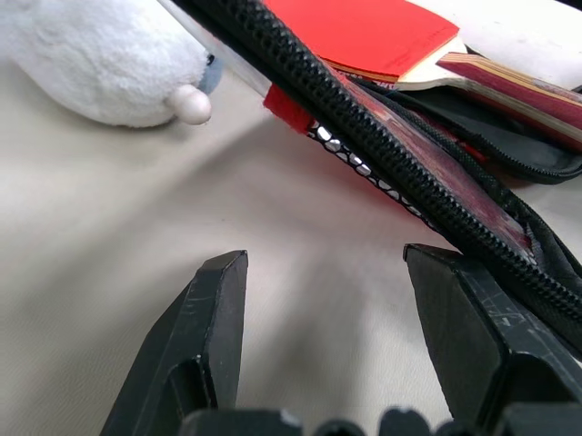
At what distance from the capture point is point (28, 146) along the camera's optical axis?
0.423 feet

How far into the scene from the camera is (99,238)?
11.3cm

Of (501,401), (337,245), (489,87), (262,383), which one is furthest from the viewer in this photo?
(489,87)

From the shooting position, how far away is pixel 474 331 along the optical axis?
66mm

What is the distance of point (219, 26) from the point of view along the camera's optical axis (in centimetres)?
6.2

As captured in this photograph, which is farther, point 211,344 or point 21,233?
point 21,233

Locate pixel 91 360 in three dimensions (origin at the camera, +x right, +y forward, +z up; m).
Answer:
(-0.052, 0.092, -0.037)

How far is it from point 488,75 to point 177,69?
0.465ft

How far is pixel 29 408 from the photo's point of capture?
8.4 centimetres

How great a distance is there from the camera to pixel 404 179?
7.3 centimetres

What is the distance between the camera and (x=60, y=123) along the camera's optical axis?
0.138 metres

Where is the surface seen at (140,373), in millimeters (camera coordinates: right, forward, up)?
(-26, 61, -26)

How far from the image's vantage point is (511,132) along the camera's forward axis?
168 millimetres

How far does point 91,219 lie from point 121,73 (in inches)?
1.91

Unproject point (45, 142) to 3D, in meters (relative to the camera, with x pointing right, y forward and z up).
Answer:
(-0.092, 0.131, 0.029)

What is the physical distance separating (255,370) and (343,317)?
0.106 ft

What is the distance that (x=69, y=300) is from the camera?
0.328 feet

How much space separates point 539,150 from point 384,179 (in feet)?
0.448

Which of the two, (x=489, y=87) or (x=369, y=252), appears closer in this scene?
(x=369, y=252)

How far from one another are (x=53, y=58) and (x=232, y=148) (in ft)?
0.218

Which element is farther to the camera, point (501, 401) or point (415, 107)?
point (415, 107)

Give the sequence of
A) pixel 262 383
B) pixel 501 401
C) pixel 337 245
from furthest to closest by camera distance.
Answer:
pixel 337 245 > pixel 262 383 > pixel 501 401

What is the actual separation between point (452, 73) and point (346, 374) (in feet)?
0.496
